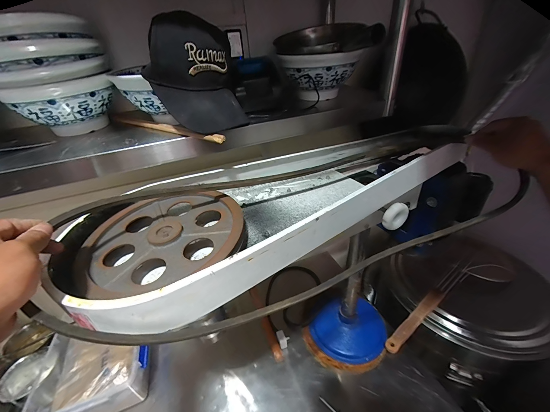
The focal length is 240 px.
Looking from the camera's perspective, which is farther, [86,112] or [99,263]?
[86,112]

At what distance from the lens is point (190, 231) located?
36.2 centimetres

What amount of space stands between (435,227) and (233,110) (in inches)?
21.81

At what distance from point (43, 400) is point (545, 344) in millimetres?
1400

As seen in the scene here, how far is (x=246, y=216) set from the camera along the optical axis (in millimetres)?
437

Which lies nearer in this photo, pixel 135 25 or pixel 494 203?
pixel 135 25

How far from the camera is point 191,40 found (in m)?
0.387

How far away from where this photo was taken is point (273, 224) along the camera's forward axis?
0.410m

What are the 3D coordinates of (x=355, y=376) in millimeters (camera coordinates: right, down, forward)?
(227, 479, 675)

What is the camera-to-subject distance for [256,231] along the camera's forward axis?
397 millimetres

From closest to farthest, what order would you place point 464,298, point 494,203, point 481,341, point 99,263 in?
point 99,263, point 494,203, point 481,341, point 464,298

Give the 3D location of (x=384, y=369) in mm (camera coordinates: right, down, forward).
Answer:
(311, 463, 682)

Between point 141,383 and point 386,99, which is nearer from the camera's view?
point 386,99

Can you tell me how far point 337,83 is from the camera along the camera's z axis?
0.556 m

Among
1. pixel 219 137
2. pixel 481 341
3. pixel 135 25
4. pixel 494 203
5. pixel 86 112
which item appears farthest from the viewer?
pixel 481 341

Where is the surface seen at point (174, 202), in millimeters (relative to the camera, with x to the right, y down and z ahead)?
(-178, -6, 428)

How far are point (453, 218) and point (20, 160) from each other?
1.014m

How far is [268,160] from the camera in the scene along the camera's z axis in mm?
506

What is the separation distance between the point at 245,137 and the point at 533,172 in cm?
48.1

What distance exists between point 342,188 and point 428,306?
0.574m

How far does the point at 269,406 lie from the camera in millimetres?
637

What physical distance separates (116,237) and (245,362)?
58.6cm

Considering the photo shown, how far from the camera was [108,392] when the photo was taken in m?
0.592
